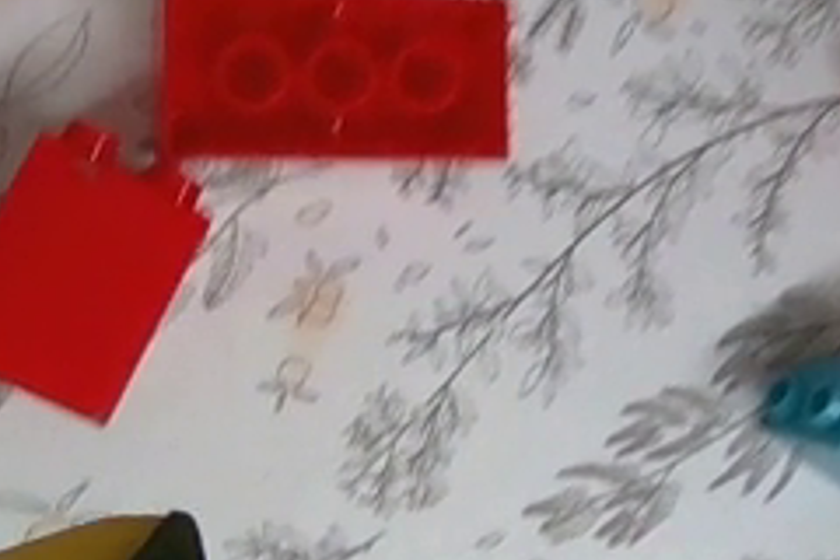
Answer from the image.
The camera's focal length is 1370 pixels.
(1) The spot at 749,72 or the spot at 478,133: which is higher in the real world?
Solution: spot at 478,133
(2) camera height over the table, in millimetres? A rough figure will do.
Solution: 265
